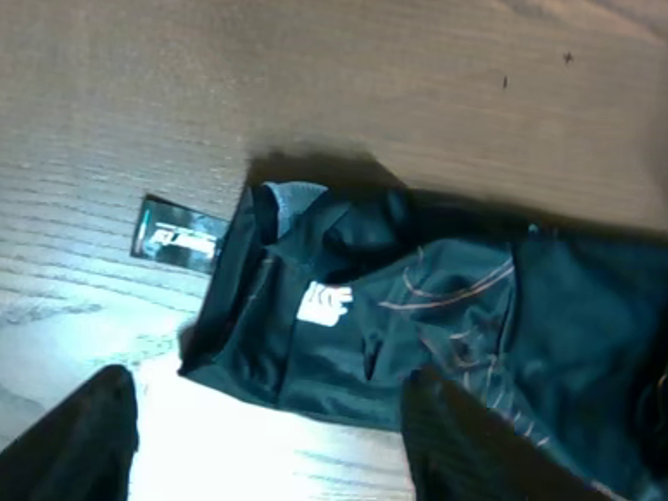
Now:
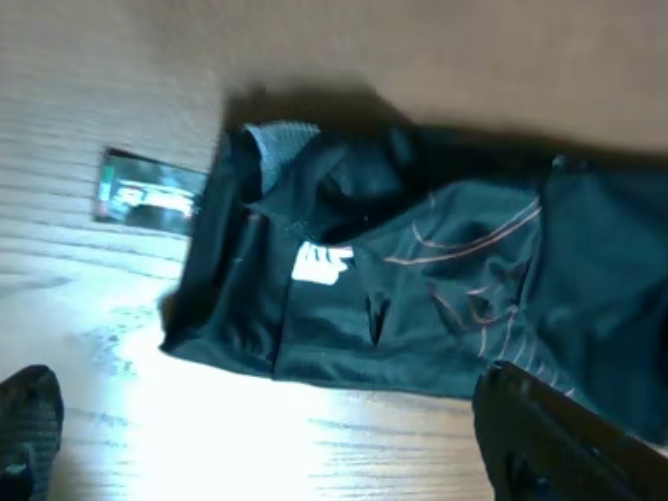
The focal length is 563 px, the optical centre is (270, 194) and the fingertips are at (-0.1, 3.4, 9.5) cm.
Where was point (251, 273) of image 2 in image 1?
[262, 310]
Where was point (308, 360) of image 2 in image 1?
[307, 393]
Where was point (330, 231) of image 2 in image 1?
[333, 273]
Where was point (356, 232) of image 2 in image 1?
[355, 275]
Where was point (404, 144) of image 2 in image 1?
[399, 205]
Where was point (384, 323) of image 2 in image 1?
[376, 363]
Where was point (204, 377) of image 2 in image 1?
[213, 401]
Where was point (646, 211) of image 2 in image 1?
[610, 277]
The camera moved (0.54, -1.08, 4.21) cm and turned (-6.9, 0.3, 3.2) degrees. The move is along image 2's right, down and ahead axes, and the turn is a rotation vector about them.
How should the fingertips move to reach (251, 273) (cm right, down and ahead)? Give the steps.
Same point in image 1: (262, 310)
Lens distortion: small
Without the rotation = (262, 310) rotated by (6.9, -0.3, -3.2) degrees = (264, 241)
Parallax in y = 241 - 273 = -32 px
Pixels from centre = 241 - 194 = 47 px
Depth = (focal length * move down - pixels from centre * move ahead) / parallax = (563 * (-1.08) - 47 * 4.21) / (-32) = (-608.04 - 197.87) / (-32) = -805.91 / (-32) = 25.2 cm
Right of the camera = (x - centre x) * depth / focal length = (251 - 270) * 25.2 / 563 = -0.9 cm
Down from the camera = (y - centre y) * depth / focal length = (273 - 194) * 25.2 / 563 = 3.5 cm
Offset = (right, down, depth) - fingertips = (-0.9, 3.5, 25.2) - (-0.1, 3.4, 9.5) = (-0.8, 0.1, 15.7) cm
Is that point where the fingertips would close? no
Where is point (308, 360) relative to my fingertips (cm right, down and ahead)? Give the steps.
Same point in image 1: (307, 393)
Lens distortion: small
Without the rotation = (307, 393) rotated by (6.9, -0.3, -3.2) degrees = (312, 317)
Parallax in y = 317 - 360 = -43 px
Pixels from centre = 317 - 194 = 123 px
Depth = (focal length * move down - pixels from centre * move ahead) / parallax = (563 * (-1.08) - 123 * 4.21) / (-43) = (-608.04 - 517.83) / (-43) = -1125.87 / (-43) = 26.2 cm
Right of the camera = (x - centre x) * depth / focal length = (308 - 270) * 26.2 / 563 = 1.8 cm
Down from the camera = (y - centre y) * depth / focal length = (360 - 194) * 26.2 / 563 = 7.7 cm
Offset = (right, down, depth) - fingertips = (1.8, 7.7, 26.2) - (-0.1, 3.4, 9.5) = (1.9, 4.3, 16.7) cm
Is that point where the fingertips would close? no
